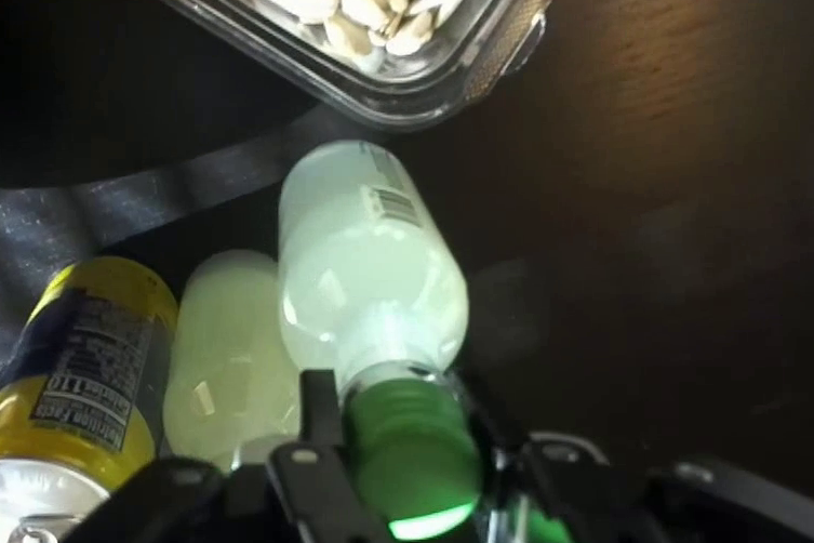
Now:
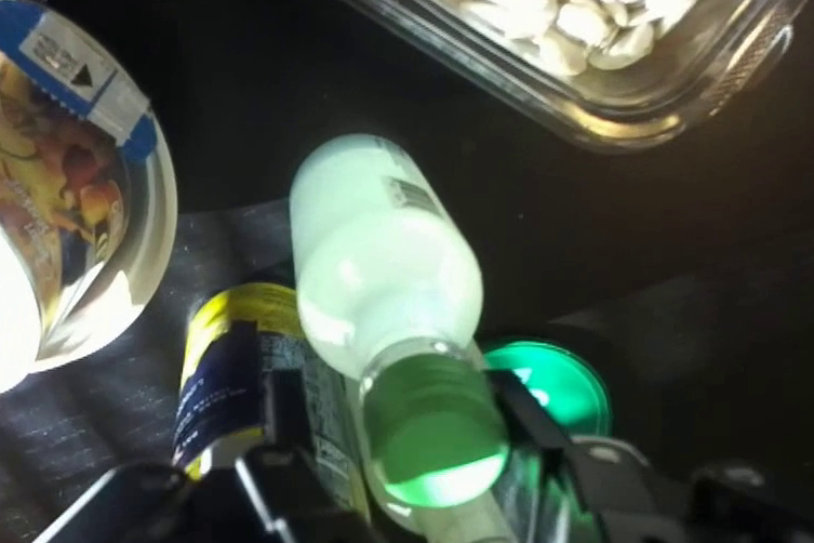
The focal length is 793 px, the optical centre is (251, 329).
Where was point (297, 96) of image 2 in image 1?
[137, 78]
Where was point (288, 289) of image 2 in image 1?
[136, 263]
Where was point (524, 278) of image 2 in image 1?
hidden
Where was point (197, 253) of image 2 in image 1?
[48, 227]
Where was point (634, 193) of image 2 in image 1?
[459, 178]
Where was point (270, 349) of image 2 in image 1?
[90, 311]
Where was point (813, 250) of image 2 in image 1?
[631, 237]
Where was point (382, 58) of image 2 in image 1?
[214, 44]
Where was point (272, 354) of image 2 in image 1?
[91, 315]
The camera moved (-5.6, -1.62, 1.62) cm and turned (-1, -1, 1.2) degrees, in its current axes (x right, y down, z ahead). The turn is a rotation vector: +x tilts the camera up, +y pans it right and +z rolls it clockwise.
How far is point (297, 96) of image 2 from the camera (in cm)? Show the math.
Match in image 1: (137, 78)
Lens distortion: small
Without the rotation = (137, 78) rotated by (1, 1, -1.2) degrees = (145, 66)
Shift in x = 145 - 297 = -152 px
Pixels from centre = 145 - 251 = -106 px
Depth = (focal length × move right - pixels from centre × move ahead) / shift = (793 × (-5.6) - (-106) × 1.62) / (-152) = (-4440.8 - (-171.72)) / (-152) = -4269.08 / (-152) = 28.1 cm
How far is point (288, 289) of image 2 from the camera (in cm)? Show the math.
Match in image 1: (136, 263)
Lens distortion: small
Without the rotation = (136, 263) rotated by (1, 1, -1.2) degrees = (148, 251)
Shift in x = 148 - 288 = -140 px
Pixels from centre = 148 - 251 = -103 px
Depth = (focal length × move right - pixels from centre × move ahead) / shift = (793 × (-5.6) - (-103) × 1.62) / (-140) = (-4440.8 - (-166.86)) / (-140) = -4273.94 / (-140) = 30.5 cm
